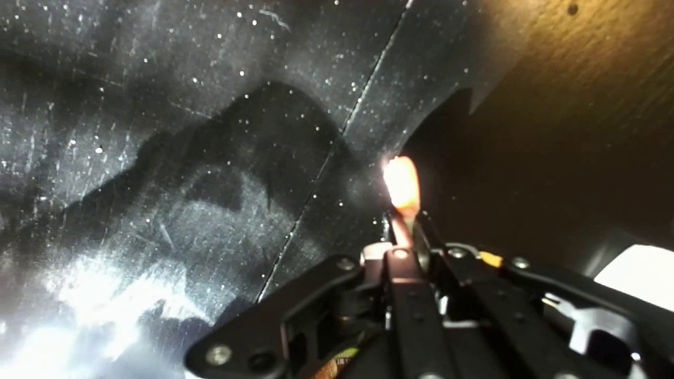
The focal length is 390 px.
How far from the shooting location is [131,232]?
175mm

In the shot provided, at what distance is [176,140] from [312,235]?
0.070 meters

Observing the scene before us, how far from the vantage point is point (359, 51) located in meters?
0.141

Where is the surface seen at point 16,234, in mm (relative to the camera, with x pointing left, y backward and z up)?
(147, -175, -19)

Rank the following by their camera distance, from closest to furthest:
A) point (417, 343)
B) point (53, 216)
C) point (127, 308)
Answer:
point (417, 343) < point (53, 216) < point (127, 308)

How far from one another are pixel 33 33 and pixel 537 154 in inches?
7.73

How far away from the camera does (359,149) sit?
15.7 centimetres

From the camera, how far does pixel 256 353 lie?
3.39 inches

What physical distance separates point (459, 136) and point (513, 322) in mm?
86

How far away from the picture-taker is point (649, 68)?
0.472 feet

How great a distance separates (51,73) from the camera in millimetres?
145

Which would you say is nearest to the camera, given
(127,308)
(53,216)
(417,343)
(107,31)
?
(417,343)

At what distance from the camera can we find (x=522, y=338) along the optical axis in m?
0.081

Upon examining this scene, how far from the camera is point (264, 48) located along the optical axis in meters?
0.141

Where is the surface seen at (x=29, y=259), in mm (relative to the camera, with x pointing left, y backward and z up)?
(145, -181, -31)

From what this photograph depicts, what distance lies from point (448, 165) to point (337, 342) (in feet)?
0.276

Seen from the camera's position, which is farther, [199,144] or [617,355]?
[199,144]

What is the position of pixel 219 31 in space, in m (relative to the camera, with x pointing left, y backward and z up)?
(0.043, -0.138, 0.058)

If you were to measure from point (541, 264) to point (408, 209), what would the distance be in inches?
2.13

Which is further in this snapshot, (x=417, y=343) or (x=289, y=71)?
(x=289, y=71)

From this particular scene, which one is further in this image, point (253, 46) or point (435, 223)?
point (435, 223)

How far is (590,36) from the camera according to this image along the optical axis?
139 mm

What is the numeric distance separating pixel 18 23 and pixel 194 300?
0.437 feet
